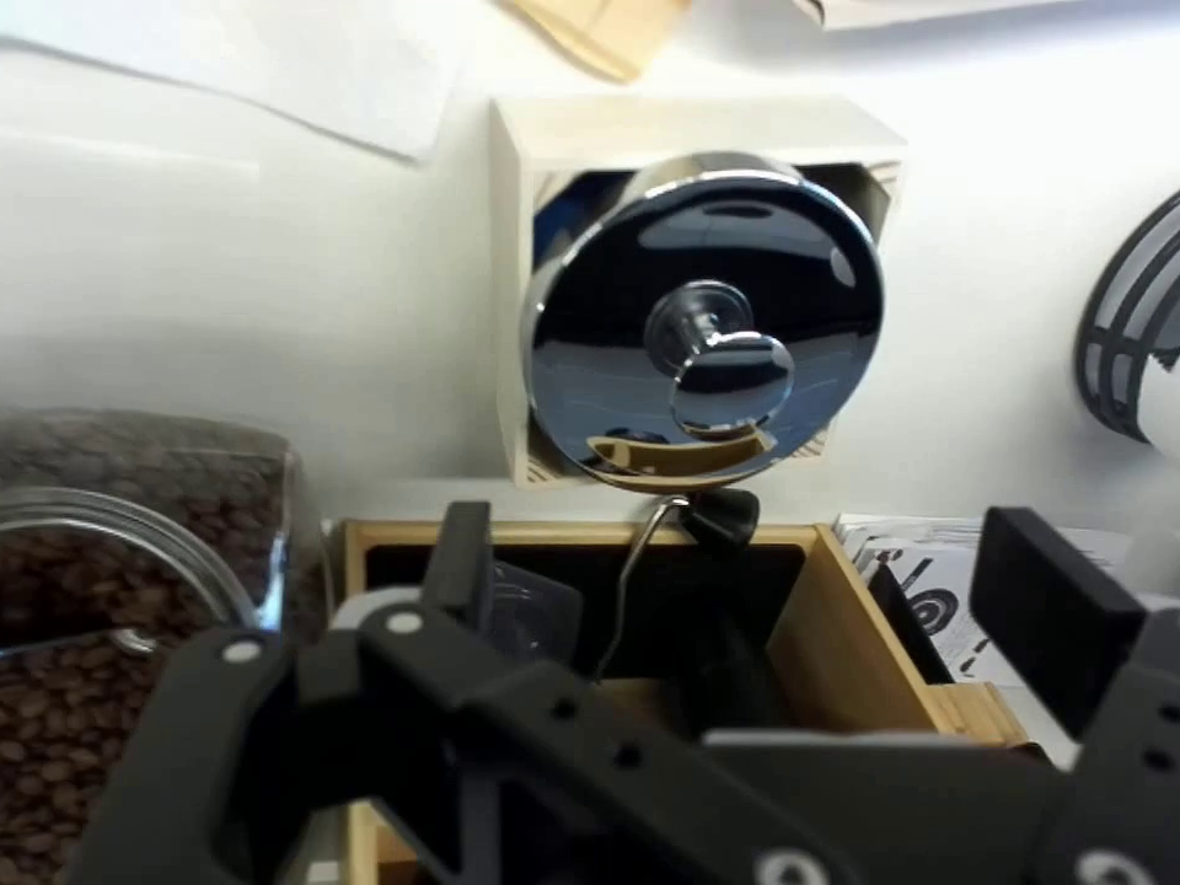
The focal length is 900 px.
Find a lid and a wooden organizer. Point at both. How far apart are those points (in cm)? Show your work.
Lid: at (704, 309), depth ≈ 29.6 cm
Wooden organizer: at (857, 690), depth ≈ 44.6 cm
Gap across the image ≈ 19.4 cm
Depth gap = 44.6 - 29.6 = 15.0 cm
Total distance = √(gap across the image² + depth gap²) = √(19.4² + 15.0²) = 24.5 cm
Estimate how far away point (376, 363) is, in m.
0.376
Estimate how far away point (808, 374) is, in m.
0.322
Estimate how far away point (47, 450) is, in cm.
29.0
